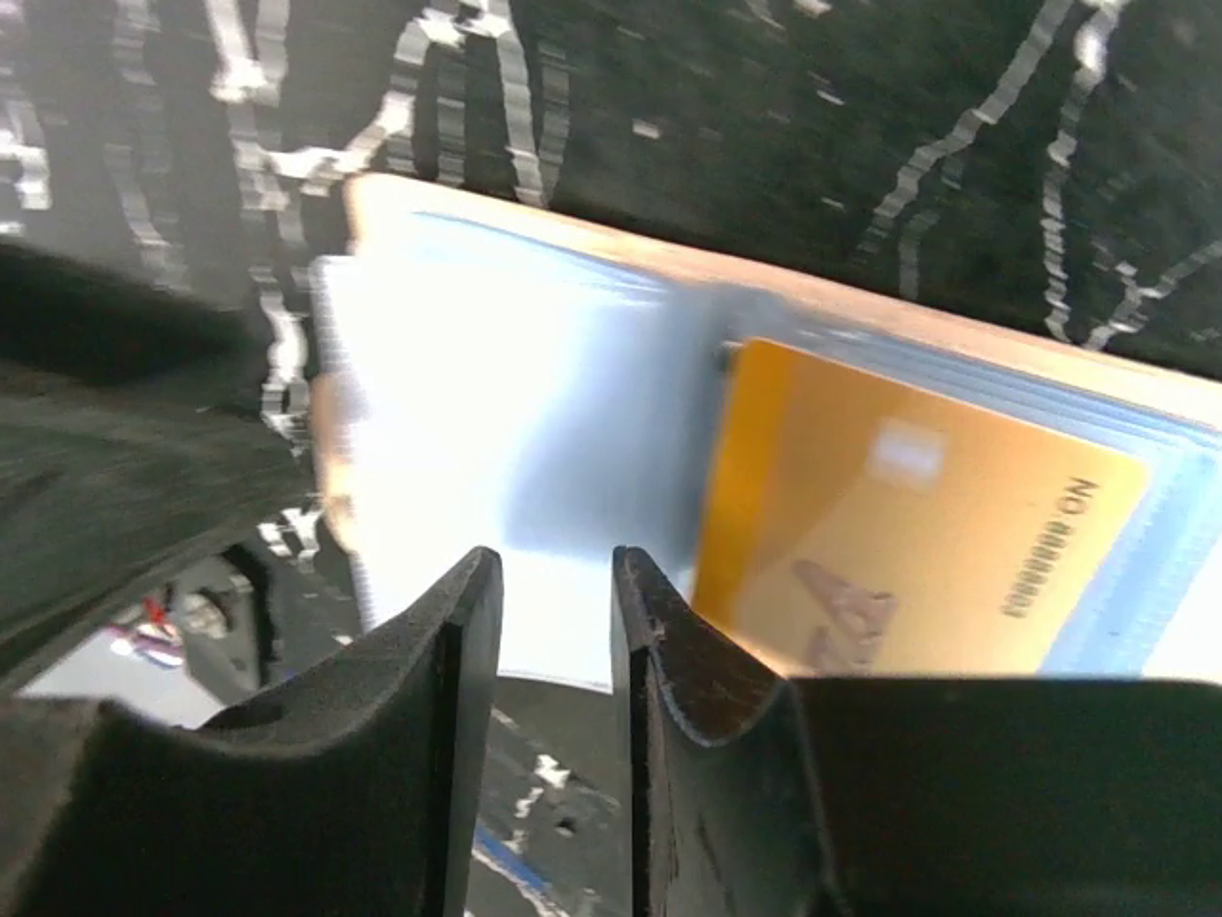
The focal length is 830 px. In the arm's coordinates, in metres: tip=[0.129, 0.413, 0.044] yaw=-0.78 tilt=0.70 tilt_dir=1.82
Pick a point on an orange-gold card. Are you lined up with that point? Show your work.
Orange-gold card: at (915, 520)
Where the gripper would land if lowered vertically: (592, 530)
Gap right in the image: about 0.057 m
Gap up in the image: about 0.022 m
Image right, in the arm's axes = (cos(yaw), sin(yaw)) = (cos(-0.78), sin(-0.78)) = (0.711, -0.703)
Image up, in the arm's axes = (-sin(yaw), cos(yaw)) = (0.703, 0.711)
Move = gap right * image right + gap up * image up = 0.057 * (0.711, -0.703) + 0.022 * (0.703, 0.711) = (0.056, -0.024) m
Target = tip + move = (0.129, 0.413) + (0.056, -0.024) = (0.185, 0.389) m
Distance to move = sqrt(0.056^2 + (-0.024)^2) = 0.061 m
Lined up (within 0.02 m)? 0.061 >= 0.02, so no
